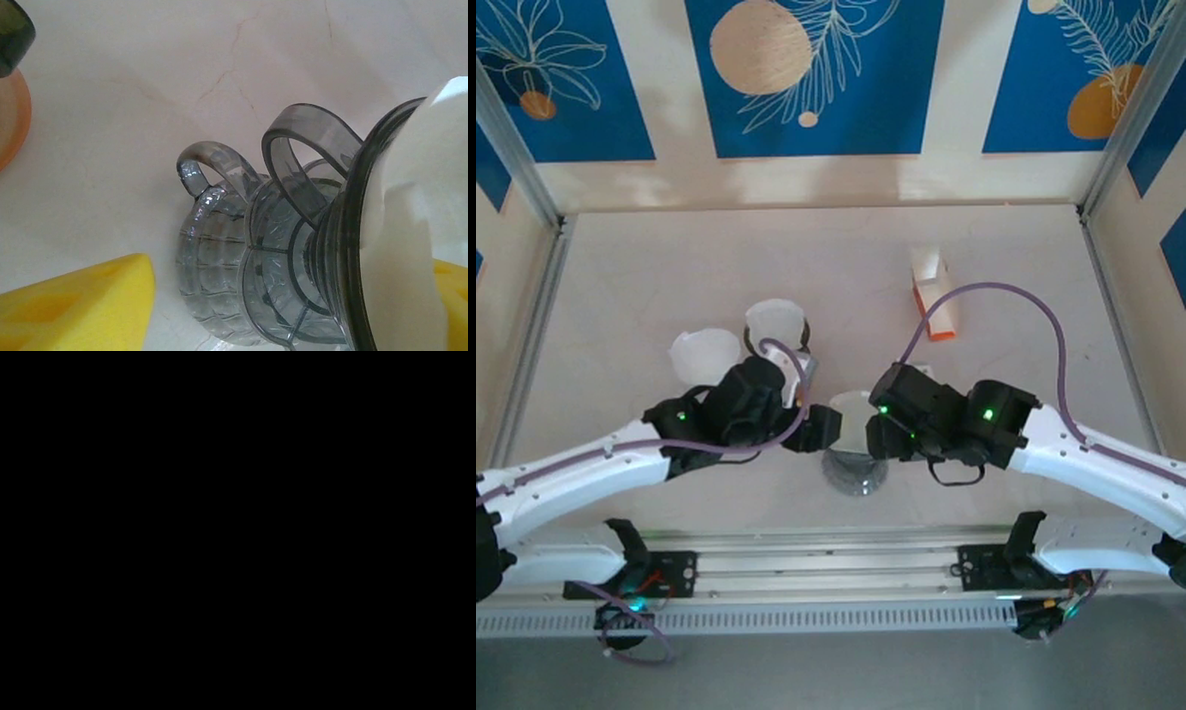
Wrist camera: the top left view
Measured from the fingertips, the dripper located at (256,275) is 5.6 cm away.
From the lens, the orange disc located at (2,123) is about 18.9 cm away.
The straight-line distance between the gripper tips and the filter located at (444,188) is 7.5 cm.
The TCP, moving up or down in the tool frame to center on the orange disc located at (2,123), needs to go 0.1 cm up.
To line up with the orange disc located at (2,123), the gripper must shift left.
